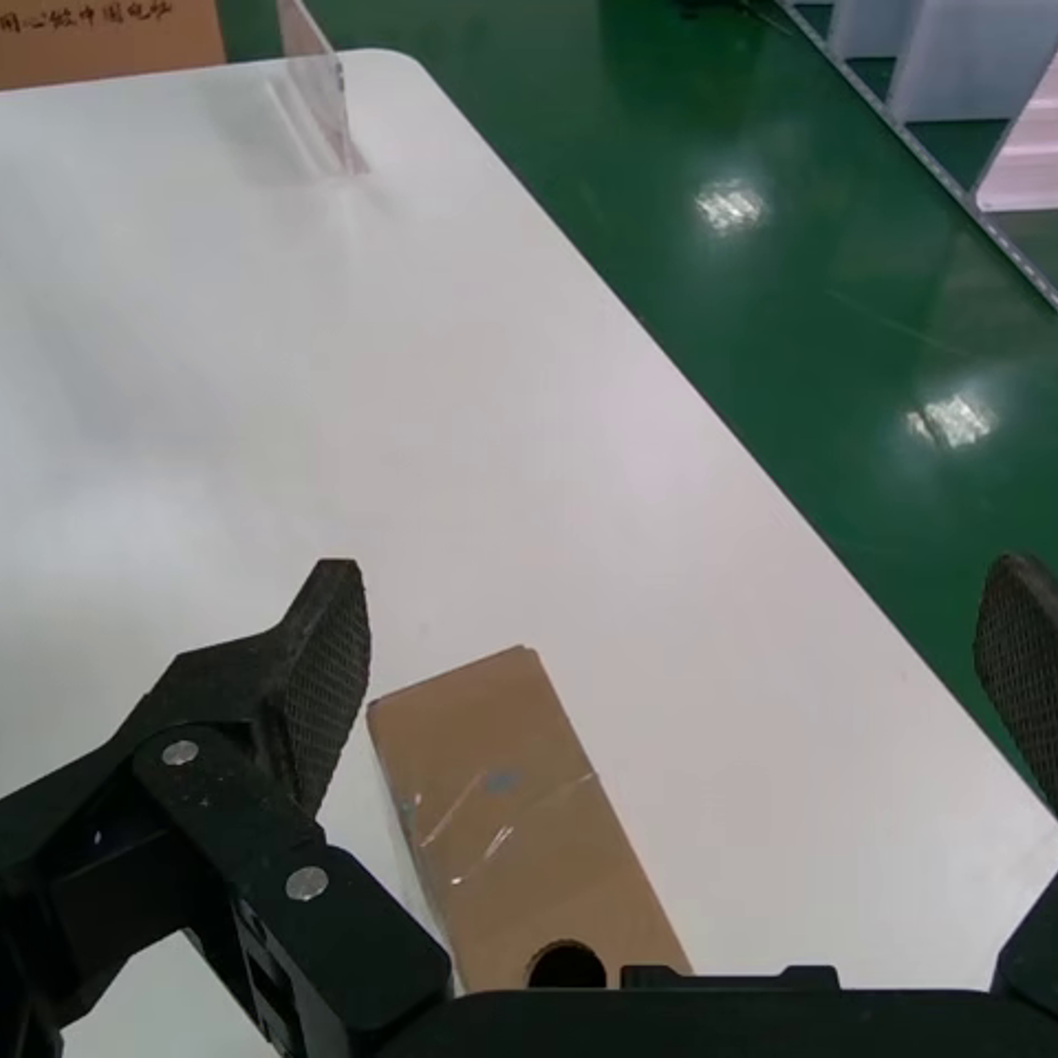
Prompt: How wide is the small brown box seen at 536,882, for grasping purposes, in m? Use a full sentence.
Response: Side to side, the width of the small brown box seen at 536,882 is about 0.05 meters.

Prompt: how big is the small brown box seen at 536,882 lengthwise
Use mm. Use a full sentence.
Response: At its longest, the small brown box seen at 536,882 measures roughly 79 millimeters.

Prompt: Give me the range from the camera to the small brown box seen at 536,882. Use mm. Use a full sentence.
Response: The small brown box seen at 536,882 has a depth from the camera of 229 millimeters.

